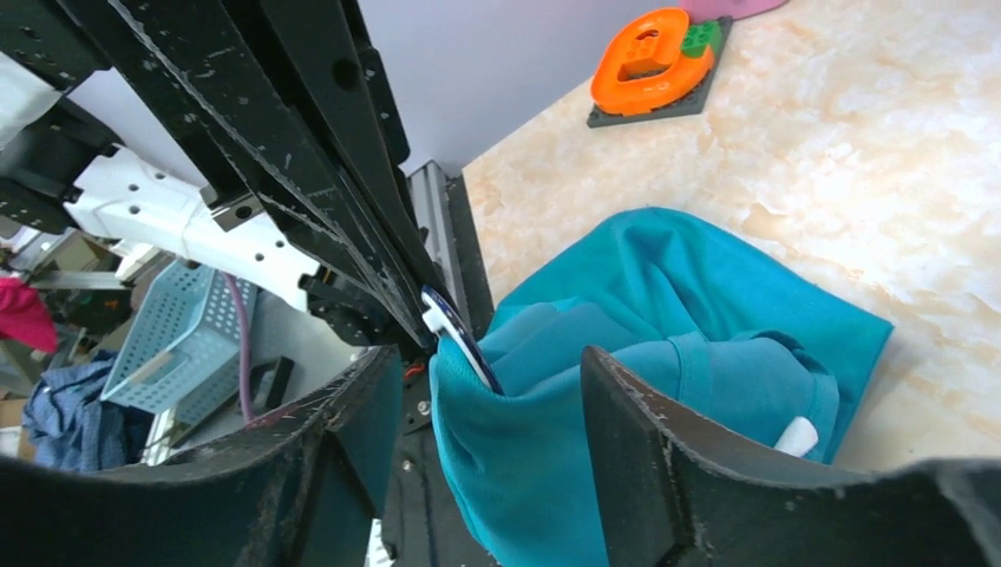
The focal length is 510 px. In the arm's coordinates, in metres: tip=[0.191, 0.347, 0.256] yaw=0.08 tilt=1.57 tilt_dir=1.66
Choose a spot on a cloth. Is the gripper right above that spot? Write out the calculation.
Cloth: pixel (661, 292)
Going straight down, the gripper lands at: (487, 357)
Gap right in the image ~ 0.016 m
Gap up in the image ~ 0.171 m
Image right, in the arm's axes = (cos(yaw), sin(yaw)) = (cos(0.08), sin(0.08)) = (0.997, 0.080)
Image up, in the arm's axes = (-sin(yaw), cos(yaw)) = (-0.080, 0.997)
Move = gap right * image right + gap up * image up = 0.016 * (0.997, 0.080) + 0.171 * (-0.080, 0.997) = (0.002, 0.172) m
New position = tip + move = (0.191, 0.347) + (0.002, 0.172) = (0.193, 0.519) m
Distance to move = sqrt(0.002**2 + 0.172**2) = 0.172 m
Lined up (within 0.02 m)? 0.172 >= 0.02, so no
